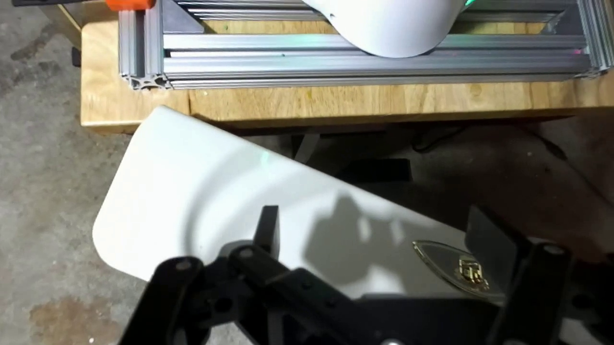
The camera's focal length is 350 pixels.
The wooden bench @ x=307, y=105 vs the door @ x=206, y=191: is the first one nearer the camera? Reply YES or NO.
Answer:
NO.
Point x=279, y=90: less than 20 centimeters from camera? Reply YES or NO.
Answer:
NO.
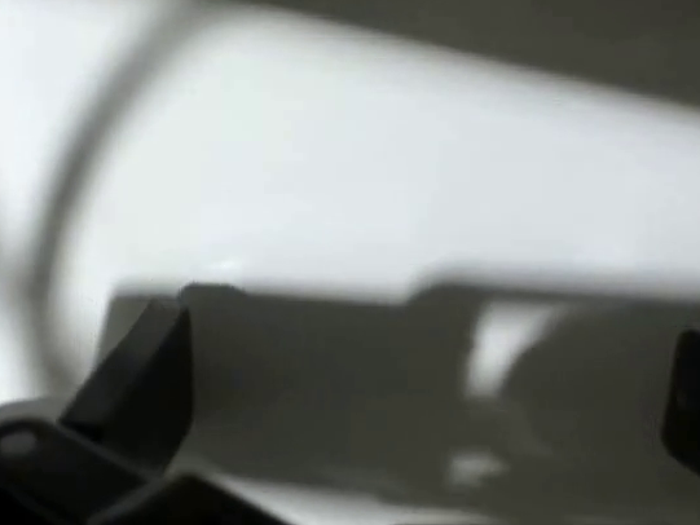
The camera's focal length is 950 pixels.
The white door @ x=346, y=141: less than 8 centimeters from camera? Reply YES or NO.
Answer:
NO.
